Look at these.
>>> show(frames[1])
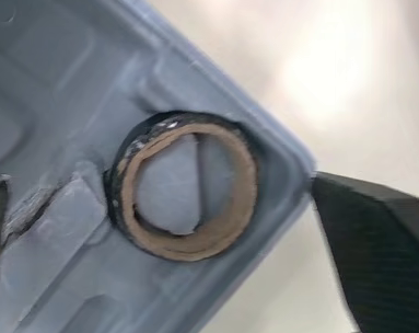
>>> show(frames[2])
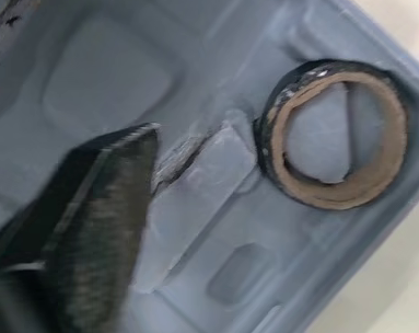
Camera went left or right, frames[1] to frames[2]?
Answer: left
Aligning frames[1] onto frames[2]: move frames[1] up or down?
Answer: up
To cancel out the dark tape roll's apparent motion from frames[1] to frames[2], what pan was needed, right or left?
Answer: right
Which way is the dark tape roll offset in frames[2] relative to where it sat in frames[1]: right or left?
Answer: right
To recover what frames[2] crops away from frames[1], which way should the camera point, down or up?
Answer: up
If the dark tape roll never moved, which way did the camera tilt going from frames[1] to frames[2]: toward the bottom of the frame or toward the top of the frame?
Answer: toward the bottom of the frame
